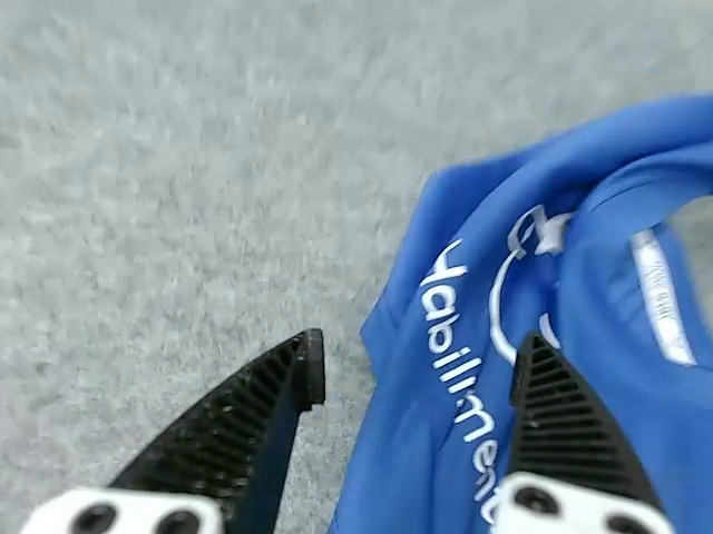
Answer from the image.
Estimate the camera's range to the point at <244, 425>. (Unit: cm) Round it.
The range from the camera to the point at <244, 425> is 9 cm.
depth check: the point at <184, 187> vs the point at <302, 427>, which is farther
Of the point at <184, 187> and the point at <302, 427>, the more remote from the camera is the point at <184, 187>.
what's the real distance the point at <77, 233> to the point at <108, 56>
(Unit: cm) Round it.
The vector from the point at <77, 233> to the point at <108, 56> has a length of 11 cm.
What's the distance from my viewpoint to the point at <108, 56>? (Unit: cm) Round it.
From the viewpoint of this photo, the point at <108, 56> is 27 cm away.
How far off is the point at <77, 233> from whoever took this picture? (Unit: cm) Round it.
In this image, the depth of the point at <77, 233> is roughly 23 cm.
